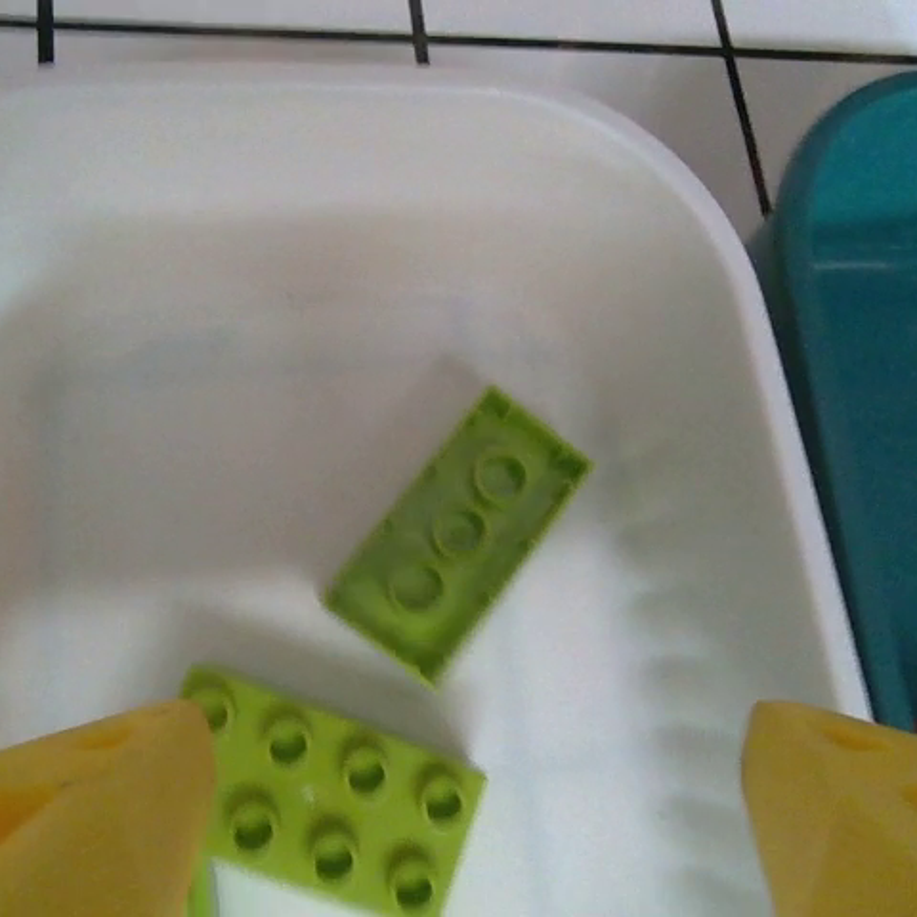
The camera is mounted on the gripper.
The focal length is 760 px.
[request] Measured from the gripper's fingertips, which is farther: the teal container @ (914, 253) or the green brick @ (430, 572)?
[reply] The teal container
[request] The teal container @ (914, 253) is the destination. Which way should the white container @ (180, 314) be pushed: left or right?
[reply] Right
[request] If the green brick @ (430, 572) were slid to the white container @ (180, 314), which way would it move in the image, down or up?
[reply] Up
